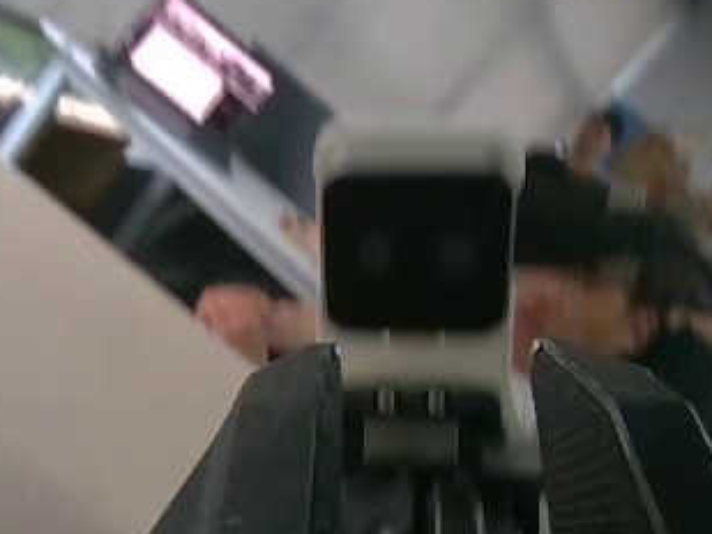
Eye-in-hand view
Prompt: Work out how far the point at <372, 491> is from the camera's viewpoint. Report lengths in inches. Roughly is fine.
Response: 7 in

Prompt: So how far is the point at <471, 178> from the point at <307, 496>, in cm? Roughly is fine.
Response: 12 cm

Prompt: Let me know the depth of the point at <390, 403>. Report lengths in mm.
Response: 171 mm

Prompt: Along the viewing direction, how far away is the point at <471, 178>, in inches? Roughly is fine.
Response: 7 in

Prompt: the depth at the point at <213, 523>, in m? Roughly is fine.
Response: 0.07 m

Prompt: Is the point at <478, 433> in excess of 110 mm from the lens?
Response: yep

